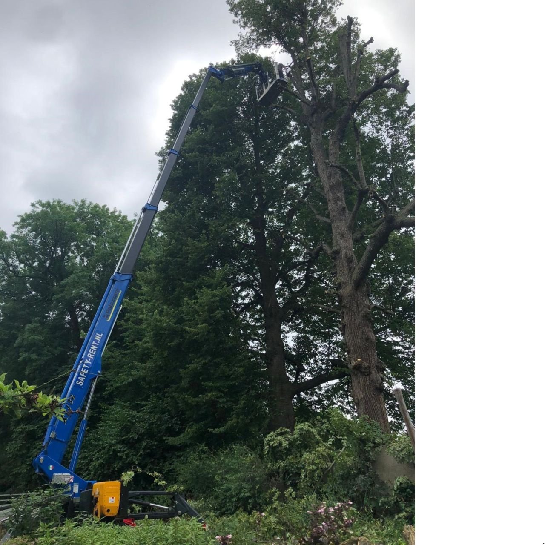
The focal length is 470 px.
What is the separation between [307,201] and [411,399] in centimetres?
540

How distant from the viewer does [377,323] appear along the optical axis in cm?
1163

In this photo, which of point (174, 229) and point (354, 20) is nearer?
point (354, 20)

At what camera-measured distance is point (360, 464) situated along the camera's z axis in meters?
5.45

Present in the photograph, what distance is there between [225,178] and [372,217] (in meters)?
3.93

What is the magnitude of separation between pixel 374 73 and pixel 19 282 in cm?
1494

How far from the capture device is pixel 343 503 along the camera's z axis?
15.6 feet

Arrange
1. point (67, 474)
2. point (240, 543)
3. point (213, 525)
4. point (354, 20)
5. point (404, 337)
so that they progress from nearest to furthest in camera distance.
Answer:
1. point (240, 543)
2. point (213, 525)
3. point (67, 474)
4. point (354, 20)
5. point (404, 337)

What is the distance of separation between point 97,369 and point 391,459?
5.05 m

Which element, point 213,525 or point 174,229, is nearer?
point 213,525

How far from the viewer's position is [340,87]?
1074cm

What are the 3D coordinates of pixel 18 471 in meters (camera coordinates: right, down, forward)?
(-7.39, 5.79, 13.75)

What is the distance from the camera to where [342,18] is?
1098cm

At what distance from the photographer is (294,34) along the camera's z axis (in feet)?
34.0

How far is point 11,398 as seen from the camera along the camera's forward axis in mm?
2576

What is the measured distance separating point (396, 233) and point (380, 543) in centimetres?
907

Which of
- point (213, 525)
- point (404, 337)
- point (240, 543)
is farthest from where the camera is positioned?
point (404, 337)

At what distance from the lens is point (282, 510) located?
18.0 feet

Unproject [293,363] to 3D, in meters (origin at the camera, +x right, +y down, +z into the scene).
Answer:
(0.56, 2.44, 12.63)

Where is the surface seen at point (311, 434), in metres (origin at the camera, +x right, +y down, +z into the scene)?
(0.55, 2.27, 6.61)

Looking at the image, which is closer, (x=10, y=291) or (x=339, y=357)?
(x=339, y=357)

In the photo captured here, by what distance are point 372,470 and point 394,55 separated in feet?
31.8

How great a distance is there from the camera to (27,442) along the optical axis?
14.2 m
